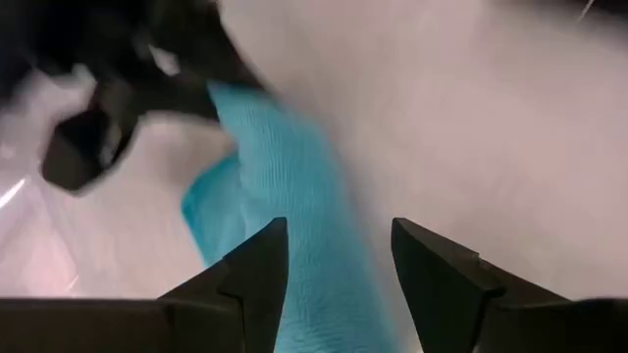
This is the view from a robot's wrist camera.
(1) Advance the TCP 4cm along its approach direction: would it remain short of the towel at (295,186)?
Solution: yes
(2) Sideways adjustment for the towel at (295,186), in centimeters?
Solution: 2.2cm left
